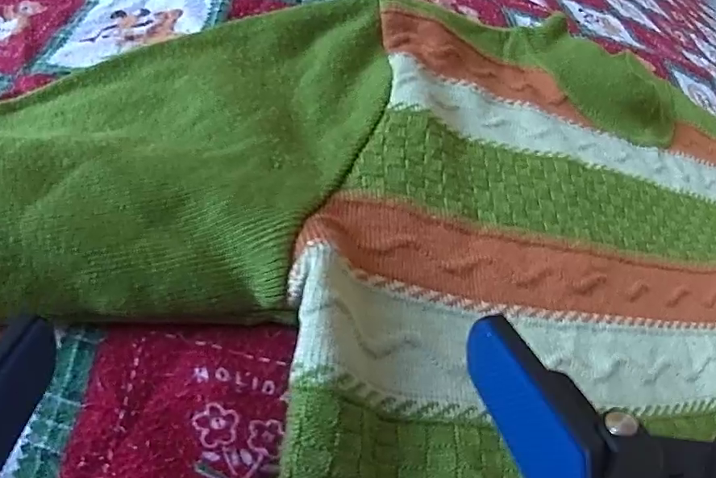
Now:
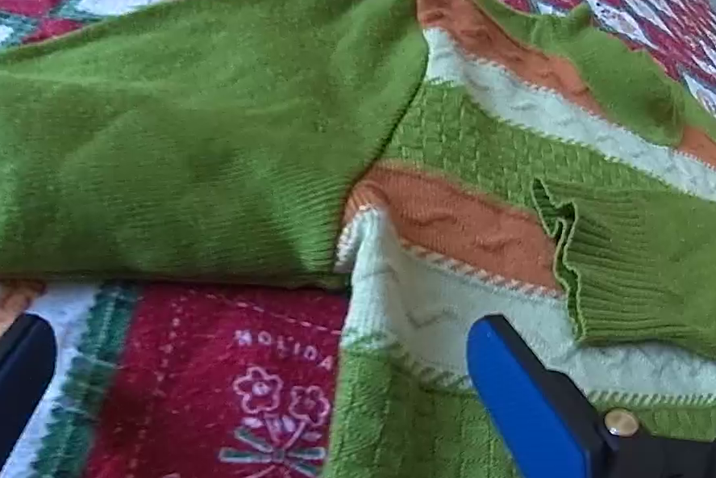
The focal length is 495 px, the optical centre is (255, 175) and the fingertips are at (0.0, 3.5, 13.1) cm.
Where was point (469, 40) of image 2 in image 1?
[438, 62]
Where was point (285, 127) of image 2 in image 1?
[240, 166]
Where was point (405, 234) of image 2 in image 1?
[362, 265]
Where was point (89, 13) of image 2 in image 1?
[60, 66]
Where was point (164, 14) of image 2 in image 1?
[129, 64]
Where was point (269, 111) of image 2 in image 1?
[225, 152]
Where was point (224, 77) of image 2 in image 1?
[184, 121]
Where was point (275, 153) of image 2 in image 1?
[226, 194]
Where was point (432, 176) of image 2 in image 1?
[394, 203]
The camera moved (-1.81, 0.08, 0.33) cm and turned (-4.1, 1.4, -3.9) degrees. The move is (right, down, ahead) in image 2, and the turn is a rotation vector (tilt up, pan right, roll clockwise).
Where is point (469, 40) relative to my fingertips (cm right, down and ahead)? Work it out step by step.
In image 1: (438, 62)
Lens distortion: too large to triangulate
Depth ≈ 23.1 cm
Right of the camera ≈ 11.0 cm
Down from the camera ≈ -6.9 cm
Offset = (right, down, depth) − fingertips = (11.0, -6.9, 23.1) − (0.0, 3.5, 13.1) = (11.0, -10.4, 10.0) cm
Would the fingertips close on that exact spot? no
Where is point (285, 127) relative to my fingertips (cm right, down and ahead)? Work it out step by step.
In image 1: (240, 166)
Lens distortion: small
Without the rotation = (240, 166) rotated by (4.1, -1.4, 3.9) degrees = (230, 129)
Shift in x = 230 − 285 = -55 px
Pixels from centre = 230 − 255 = -25 px
Depth = (focal length × move right − pixels from centre × move ahead) / shift = (495 × (-1.81) − (-25) × 0.33) / (-55) = (-895.95 − (-8.25)) / (-55) = -887.7 / (-55) = 16.1 cm
Right of the camera = (x − centre x) × depth / focal length = (285 − 255) × 16.1 / 495 = 1.0 cm
Down from the camera = (y − centre y) × depth / focal length = (127 − 175) × 16.1 / 495 = -1.6 cm
Offset = (right, down, depth) − fingertips = (1.0, -1.6, 16.1) − (0.0, 3.5, 13.1) = (1.0, -5.1, 3.0) cm
Would the fingertips close on that exact spot? no
